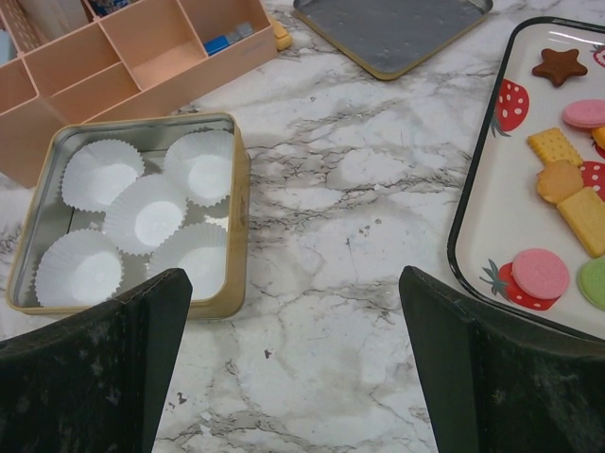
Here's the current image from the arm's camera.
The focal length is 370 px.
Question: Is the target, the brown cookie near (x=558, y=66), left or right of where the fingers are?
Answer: Right

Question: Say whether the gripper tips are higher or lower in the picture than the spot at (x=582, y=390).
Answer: Higher

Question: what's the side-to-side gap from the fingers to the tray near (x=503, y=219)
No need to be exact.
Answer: Right: 19 centimetres

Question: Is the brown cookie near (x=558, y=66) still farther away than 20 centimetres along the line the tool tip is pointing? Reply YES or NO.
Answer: YES

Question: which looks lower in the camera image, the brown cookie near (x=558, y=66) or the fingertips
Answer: The fingertips

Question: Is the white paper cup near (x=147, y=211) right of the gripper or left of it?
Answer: Left

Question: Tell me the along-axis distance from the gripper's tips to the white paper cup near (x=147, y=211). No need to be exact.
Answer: 17 centimetres

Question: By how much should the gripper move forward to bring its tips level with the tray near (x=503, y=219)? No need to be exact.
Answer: 14 centimetres

